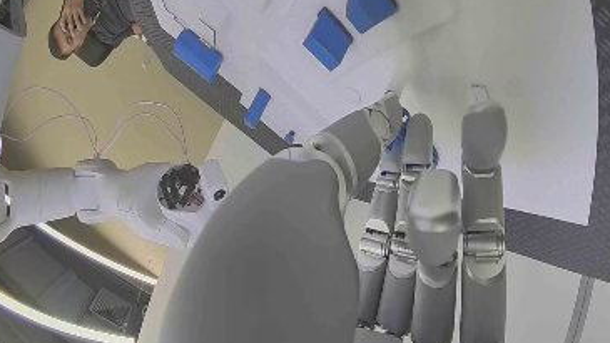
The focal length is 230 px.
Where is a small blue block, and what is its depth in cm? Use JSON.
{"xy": [328, 39], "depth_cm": 11.0}
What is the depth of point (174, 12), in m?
0.160
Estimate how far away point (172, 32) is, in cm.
25.2
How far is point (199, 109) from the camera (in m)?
1.363
